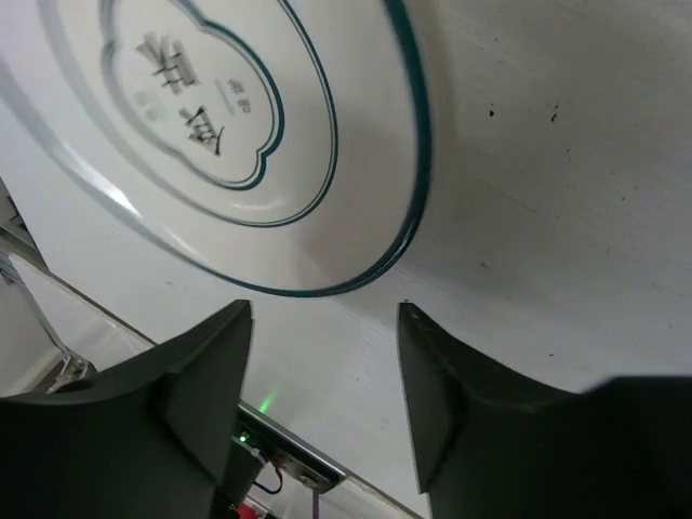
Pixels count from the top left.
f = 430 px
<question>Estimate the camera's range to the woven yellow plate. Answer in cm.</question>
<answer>not found</answer>
<question>How far off is the green light from whoever took this picture in cm?</question>
<answer>40.8 cm</answer>
<question>Estimate the camera's range to point 123,57. Answer in cm.</question>
<answer>16.6 cm</answer>
